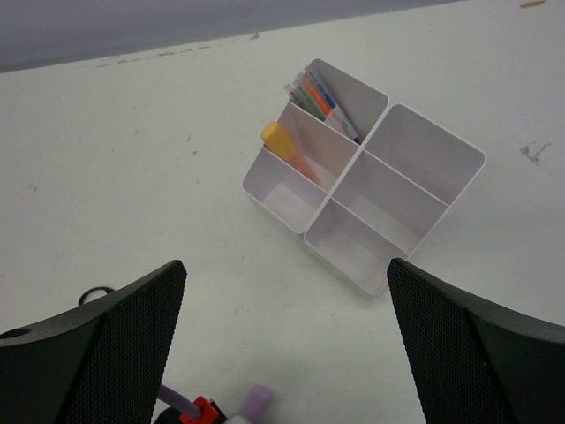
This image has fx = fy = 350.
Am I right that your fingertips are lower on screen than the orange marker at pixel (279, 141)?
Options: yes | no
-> yes
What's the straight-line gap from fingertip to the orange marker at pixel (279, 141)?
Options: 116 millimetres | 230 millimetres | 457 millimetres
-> 230 millimetres
